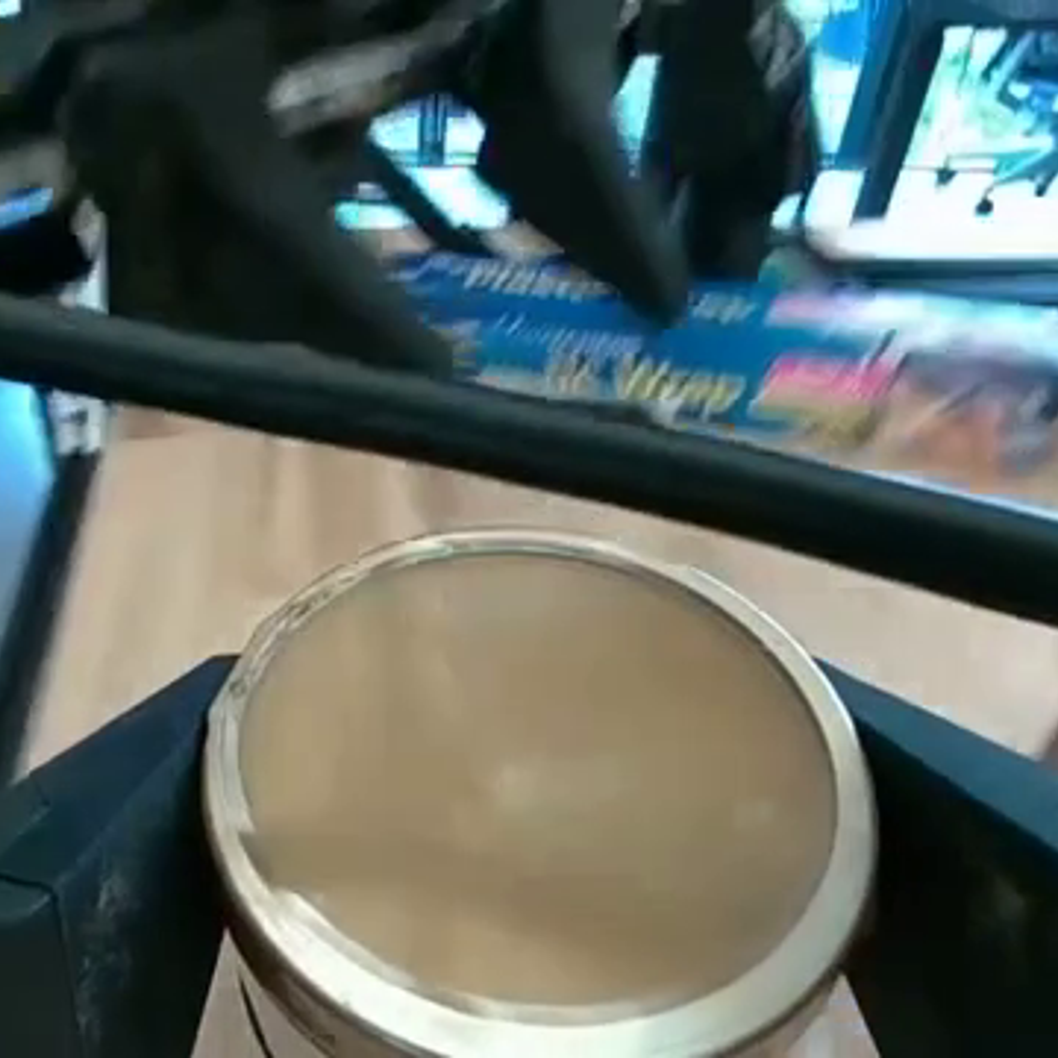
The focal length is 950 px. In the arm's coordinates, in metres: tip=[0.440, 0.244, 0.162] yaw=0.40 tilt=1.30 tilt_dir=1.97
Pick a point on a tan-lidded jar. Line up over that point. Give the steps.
Tan-lidded jar: pixel (530, 777)
Going straight down, the gripper lands at: (513, 695)
Gap right in the image ≈ -0.001 m
Gap up in the image ≈ -0.021 m
Image right, in the arm's axes = (cos(yaw), sin(yaw)) = (cos(0.40), sin(0.40)) = (0.921, 0.389)
Image up, in the arm's axes = (-sin(yaw), cos(yaw)) = (-0.389, 0.921)
Move = gap right × image right + gap up × image up = -0.001 × (0.921, 0.389) + (-0.021) × (-0.389, 0.921) = (0.007, -0.020) m
New position = tip + move = (0.440, 0.244) + (0.007, -0.020) = (0.447, 0.224) m
Length of the move = √(0.007² + (-0.020)²) = 0.021 m
Lined up already (within 0.02 m)? 0.021 ≥ 0.02, so no
